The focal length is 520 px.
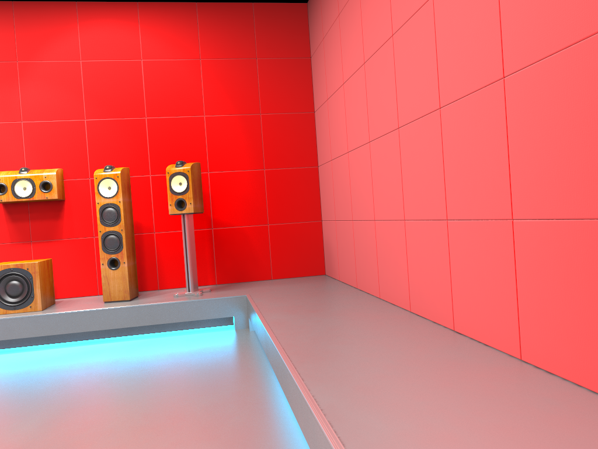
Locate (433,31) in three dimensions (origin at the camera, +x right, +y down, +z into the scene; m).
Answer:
(0.60, -0.87, 2.33)

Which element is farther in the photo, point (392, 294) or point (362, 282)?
point (362, 282)

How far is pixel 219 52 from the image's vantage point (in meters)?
4.60

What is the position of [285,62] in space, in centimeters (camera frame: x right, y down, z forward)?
(-12, -147, 471)

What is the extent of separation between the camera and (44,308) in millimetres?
3837

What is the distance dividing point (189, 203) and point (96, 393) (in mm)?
1738

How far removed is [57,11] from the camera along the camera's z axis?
14.3ft

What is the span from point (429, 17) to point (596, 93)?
3.71ft

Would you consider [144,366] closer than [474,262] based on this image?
No

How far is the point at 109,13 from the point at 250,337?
301cm

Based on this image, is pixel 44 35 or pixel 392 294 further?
pixel 44 35

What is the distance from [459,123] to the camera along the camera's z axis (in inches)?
84.7

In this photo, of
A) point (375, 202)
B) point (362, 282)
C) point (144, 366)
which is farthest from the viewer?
point (362, 282)

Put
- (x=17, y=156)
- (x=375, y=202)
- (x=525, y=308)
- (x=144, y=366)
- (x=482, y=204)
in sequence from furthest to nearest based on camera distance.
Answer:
(x=17, y=156) > (x=375, y=202) > (x=144, y=366) > (x=482, y=204) > (x=525, y=308)

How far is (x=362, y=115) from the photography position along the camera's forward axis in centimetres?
340

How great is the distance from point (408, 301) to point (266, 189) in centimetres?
218

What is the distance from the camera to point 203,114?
4580 millimetres

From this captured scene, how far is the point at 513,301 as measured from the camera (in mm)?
1857

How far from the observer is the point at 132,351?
11.2 feet

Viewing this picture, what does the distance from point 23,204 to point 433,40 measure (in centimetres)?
358

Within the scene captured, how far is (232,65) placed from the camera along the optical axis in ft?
15.2

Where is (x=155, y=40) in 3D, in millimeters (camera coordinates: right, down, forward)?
(-1246, -1602, 4502)

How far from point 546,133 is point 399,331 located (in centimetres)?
114
